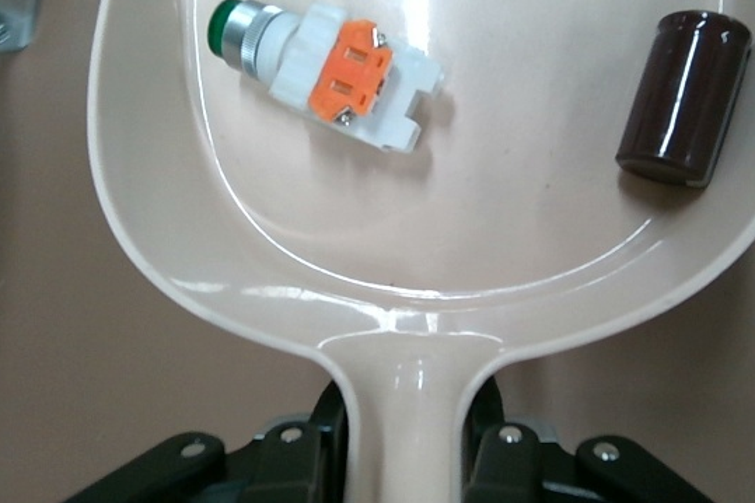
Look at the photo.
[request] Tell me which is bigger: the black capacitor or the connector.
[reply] The connector
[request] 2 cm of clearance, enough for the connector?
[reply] Nope
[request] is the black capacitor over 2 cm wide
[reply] Yep
